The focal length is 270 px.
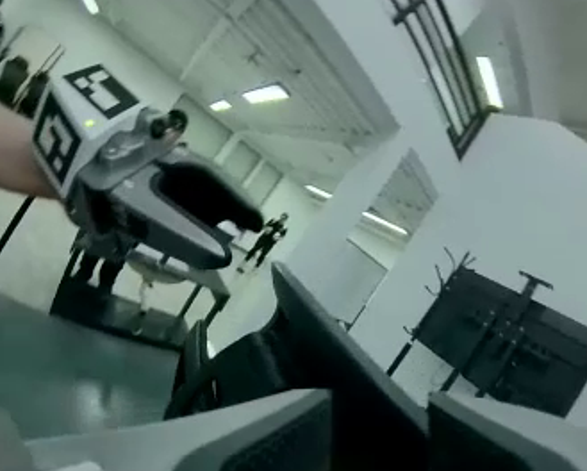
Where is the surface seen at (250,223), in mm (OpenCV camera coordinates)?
(-39, -11, 254)

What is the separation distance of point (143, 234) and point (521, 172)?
8.909 ft

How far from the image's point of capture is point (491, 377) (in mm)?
1167

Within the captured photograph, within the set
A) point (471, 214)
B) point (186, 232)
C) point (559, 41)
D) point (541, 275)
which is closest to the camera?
point (186, 232)

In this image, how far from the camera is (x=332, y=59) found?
5.763ft

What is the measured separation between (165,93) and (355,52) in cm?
521.4

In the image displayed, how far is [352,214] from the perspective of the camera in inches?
79.43

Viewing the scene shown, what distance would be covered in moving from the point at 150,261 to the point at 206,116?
5.262 metres

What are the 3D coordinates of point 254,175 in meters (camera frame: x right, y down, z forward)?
(-0.932, -1.377, 6.419)

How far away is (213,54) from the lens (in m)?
3.380

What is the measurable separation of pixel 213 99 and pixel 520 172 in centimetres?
526.3

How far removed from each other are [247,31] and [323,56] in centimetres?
92.1

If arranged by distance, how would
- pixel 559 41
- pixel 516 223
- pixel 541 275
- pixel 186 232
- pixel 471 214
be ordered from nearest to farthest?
1. pixel 186 232
2. pixel 541 275
3. pixel 516 223
4. pixel 471 214
5. pixel 559 41

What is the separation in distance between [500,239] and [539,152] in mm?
1030

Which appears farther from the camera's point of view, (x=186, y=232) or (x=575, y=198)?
(x=575, y=198)

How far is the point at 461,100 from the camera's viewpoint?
92.21 inches

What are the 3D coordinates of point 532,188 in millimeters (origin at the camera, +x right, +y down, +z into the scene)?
(1969, -452, 1675)

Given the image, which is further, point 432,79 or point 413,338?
point 432,79

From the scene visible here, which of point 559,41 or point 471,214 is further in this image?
point 559,41

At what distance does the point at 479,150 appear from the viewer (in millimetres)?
2265

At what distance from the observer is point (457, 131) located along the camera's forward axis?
2.469m

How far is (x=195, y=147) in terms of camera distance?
6.056 meters

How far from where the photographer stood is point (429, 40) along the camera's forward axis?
1.909 meters
